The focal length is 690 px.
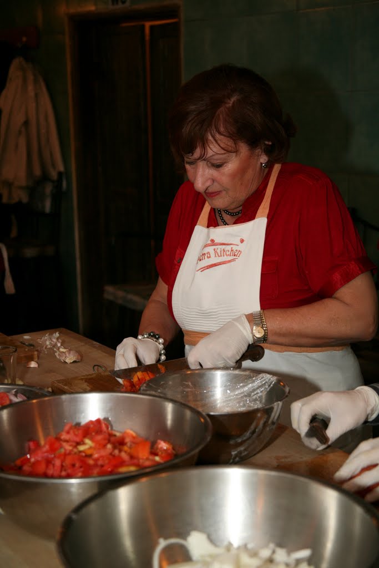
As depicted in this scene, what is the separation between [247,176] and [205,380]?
2.42 ft

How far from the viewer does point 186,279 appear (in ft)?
7.22

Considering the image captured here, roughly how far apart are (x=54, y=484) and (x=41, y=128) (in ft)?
16.0

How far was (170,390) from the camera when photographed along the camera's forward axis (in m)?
1.56

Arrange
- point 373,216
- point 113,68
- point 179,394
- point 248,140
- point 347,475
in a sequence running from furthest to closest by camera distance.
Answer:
point 113,68 → point 373,216 → point 248,140 → point 179,394 → point 347,475

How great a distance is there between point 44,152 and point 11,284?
1.43 metres

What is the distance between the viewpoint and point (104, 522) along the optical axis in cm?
101

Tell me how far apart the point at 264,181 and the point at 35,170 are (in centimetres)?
379

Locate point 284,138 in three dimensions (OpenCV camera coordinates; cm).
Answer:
(28, -43, 204)

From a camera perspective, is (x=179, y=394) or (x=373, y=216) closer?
(x=179, y=394)

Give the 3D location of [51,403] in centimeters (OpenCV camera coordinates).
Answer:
(-28, 24, 141)

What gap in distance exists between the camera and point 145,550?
41.3 inches

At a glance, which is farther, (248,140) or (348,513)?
(248,140)

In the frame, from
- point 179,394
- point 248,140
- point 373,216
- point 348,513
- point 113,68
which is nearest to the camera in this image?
point 348,513

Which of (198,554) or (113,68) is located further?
(113,68)

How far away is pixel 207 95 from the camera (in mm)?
1938

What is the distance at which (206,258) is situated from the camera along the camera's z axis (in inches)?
86.0

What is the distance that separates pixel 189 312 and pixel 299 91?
6.87 feet

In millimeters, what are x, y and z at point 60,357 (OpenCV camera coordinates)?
(-421, 240, 2266)

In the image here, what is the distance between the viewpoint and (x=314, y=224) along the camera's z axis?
1991 mm

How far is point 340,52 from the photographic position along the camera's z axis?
3.59m

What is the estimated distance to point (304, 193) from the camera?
2035mm

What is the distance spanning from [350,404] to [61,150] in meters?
4.60
